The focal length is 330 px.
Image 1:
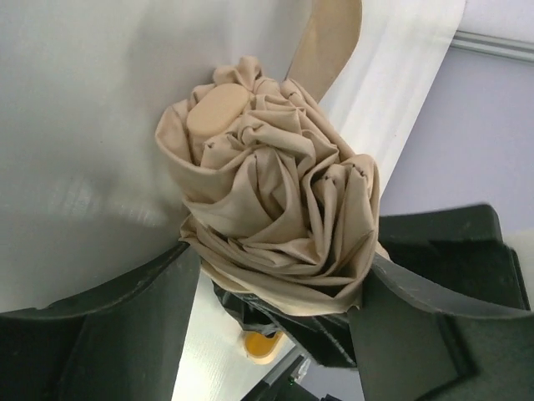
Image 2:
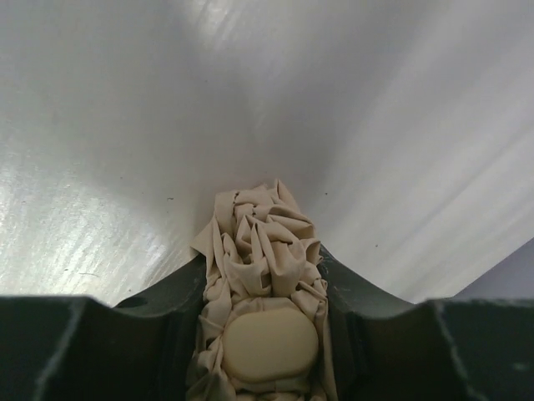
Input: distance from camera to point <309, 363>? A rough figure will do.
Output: About 3in
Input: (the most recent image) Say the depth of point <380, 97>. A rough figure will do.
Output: About 5in
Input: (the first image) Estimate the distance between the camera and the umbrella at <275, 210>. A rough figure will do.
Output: About 4in
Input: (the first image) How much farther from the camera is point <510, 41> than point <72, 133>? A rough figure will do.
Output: About 23in
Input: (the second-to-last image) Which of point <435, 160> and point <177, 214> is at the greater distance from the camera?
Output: Point <435, 160>
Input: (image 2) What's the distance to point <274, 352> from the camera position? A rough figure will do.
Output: About 3in
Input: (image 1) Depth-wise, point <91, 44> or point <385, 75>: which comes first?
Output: Point <91, 44>
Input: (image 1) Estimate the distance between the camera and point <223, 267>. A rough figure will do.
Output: About 5in
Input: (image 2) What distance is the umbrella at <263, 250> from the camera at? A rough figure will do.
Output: About 4in
